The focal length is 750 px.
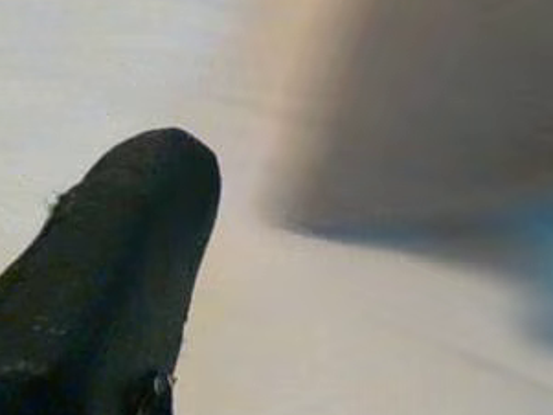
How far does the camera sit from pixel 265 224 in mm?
323

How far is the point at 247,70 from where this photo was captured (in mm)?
387

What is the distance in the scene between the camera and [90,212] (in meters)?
0.08

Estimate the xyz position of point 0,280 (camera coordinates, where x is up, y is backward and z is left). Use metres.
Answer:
(-0.006, -0.074, 0.025)

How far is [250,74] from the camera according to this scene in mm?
385

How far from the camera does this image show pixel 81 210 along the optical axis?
8.2 centimetres

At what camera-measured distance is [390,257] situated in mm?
311

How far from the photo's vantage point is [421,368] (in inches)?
11.16

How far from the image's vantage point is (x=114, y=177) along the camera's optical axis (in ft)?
0.29

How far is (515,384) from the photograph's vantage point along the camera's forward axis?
0.28 metres

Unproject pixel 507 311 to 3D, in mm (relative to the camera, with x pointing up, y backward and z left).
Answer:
(-40, -295, -90)

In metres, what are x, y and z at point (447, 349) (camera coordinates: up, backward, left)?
(-0.053, -0.287, -0.064)
